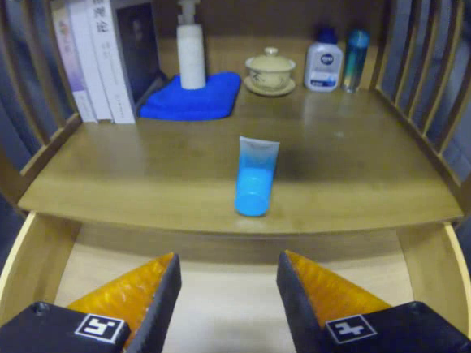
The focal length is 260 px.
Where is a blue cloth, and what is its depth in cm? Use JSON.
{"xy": [175, 103], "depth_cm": 37.5}
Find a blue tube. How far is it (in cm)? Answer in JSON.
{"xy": [257, 186], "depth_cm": 22.4}
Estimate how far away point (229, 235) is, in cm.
21.9
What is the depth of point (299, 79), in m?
0.472
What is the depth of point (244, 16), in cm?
39.0
